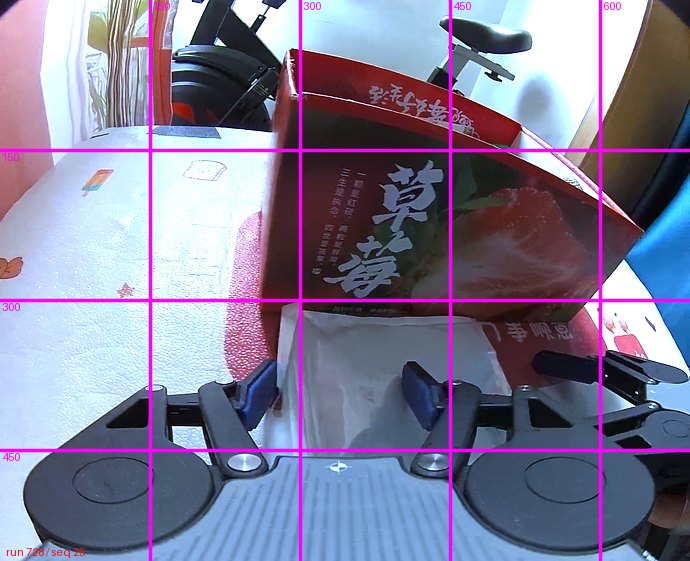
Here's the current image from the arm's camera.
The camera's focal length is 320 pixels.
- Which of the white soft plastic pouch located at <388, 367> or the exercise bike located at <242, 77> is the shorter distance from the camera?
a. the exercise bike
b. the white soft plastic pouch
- b.
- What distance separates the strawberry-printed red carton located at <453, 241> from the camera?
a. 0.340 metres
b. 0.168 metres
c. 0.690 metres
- b.
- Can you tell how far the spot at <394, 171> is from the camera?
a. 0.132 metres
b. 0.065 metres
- a.
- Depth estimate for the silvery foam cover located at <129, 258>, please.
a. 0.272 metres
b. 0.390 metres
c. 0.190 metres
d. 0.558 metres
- c.
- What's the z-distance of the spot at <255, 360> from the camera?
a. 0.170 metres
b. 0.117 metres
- a.
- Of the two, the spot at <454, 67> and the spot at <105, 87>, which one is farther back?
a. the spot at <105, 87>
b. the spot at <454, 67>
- b.
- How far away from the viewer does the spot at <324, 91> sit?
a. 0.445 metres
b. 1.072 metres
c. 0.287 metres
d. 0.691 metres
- c.
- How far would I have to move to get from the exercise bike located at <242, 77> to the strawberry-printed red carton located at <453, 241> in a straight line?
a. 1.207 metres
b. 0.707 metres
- b.
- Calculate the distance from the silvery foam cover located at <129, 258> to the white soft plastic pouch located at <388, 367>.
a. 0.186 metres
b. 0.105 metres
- a.
